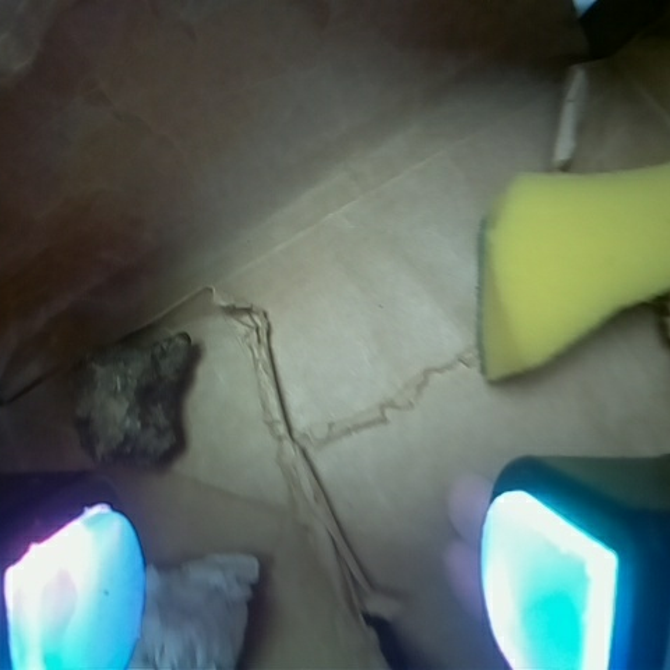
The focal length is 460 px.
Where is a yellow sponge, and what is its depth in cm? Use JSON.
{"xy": [579, 247], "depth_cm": 9.8}
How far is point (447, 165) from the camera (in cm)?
14.4
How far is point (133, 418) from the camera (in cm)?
12.1
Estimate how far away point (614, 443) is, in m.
0.118
